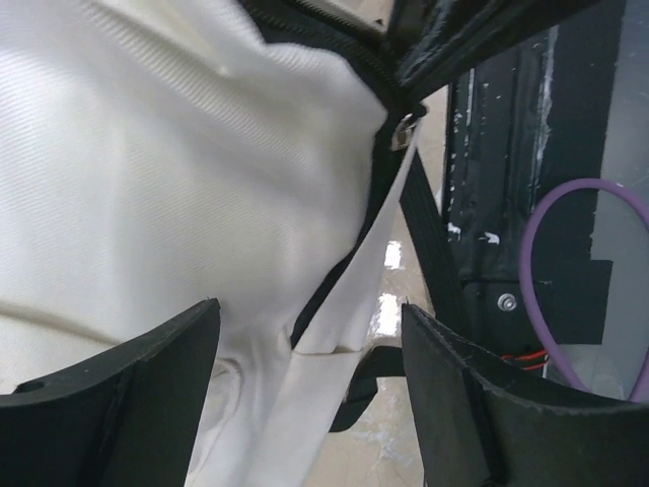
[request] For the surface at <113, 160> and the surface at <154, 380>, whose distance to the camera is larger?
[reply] the surface at <113, 160>
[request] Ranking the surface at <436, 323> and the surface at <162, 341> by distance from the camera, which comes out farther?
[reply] the surface at <436, 323>
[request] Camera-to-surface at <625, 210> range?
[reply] 28.6 cm
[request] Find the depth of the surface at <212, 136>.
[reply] 13.6 cm
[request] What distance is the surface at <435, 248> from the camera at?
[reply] 29.1 cm
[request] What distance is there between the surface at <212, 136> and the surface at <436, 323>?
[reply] 9.7 cm
